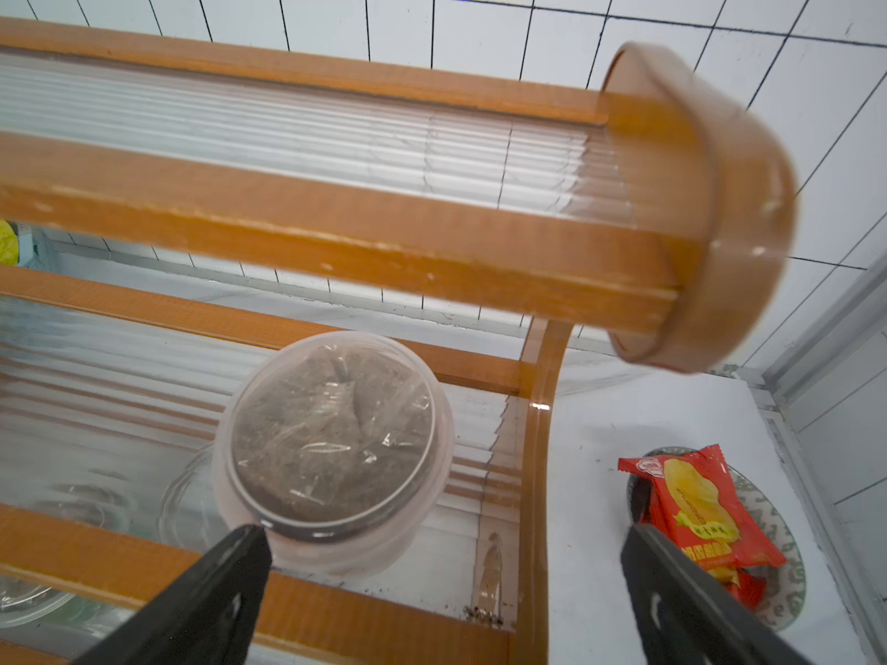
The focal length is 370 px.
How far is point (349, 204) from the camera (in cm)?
6.9
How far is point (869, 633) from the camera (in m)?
0.302
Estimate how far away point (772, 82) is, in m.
0.292
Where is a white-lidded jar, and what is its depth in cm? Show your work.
Location: (332, 449)
Edges: (237, 391), (428, 510)
Size in pixels = √((428 − 237)² + (510 − 391)²) = 225 px
Actual size ≈ 7.8 cm
Distance from the camera = focal length × actual size / size in pixels = 370 × 7.8 / 225 = 12.8 cm
